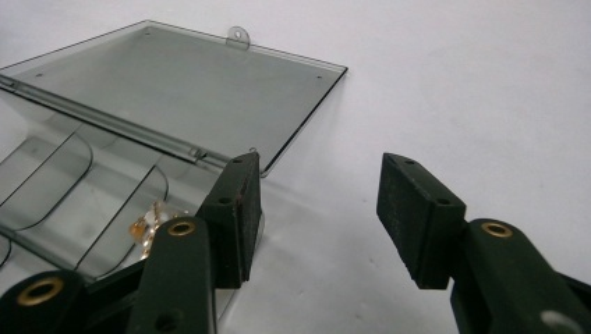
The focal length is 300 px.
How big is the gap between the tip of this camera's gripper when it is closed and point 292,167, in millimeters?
66

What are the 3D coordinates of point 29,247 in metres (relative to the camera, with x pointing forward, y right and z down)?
(0.161, -0.141, 0.043)

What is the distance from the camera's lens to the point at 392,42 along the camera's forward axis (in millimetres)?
229

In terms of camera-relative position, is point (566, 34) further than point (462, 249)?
Yes

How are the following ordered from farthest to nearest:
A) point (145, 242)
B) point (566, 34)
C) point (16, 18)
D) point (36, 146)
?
point (16, 18), point (566, 34), point (36, 146), point (145, 242)

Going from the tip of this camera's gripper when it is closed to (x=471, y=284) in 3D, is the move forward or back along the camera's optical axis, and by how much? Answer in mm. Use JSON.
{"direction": "back", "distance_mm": 48}

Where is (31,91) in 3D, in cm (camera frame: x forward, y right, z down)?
(16.0, -14.0, -4.0)

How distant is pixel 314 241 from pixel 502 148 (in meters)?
0.123

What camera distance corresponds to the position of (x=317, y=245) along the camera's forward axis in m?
0.152

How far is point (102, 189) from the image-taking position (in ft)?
0.580

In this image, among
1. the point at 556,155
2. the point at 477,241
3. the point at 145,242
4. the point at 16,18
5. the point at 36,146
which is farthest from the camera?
the point at 16,18

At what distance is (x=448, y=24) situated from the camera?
9.29 inches

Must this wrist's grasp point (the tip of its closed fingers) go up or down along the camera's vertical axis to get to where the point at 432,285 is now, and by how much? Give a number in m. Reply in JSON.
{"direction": "down", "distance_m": 0.023}

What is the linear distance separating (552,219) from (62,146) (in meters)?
0.288

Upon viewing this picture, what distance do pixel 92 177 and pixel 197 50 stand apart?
123mm

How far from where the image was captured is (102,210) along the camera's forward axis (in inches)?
6.70

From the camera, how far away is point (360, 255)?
14.9 centimetres

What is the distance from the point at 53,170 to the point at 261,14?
19.4 centimetres

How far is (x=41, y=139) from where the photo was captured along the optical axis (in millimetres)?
201

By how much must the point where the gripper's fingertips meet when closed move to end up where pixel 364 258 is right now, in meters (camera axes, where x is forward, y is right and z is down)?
(0.035, 0.025, 0.038)

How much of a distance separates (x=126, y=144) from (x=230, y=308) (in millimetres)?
125

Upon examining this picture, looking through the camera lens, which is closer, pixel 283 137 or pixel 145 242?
pixel 145 242

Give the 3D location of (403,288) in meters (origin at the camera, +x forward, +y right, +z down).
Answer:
(0.139, 0.050, 0.056)

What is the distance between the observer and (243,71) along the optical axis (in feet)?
0.731

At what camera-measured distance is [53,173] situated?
0.185 m

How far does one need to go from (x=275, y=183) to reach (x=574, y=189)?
0.159 metres

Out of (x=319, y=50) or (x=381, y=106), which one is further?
(x=319, y=50)
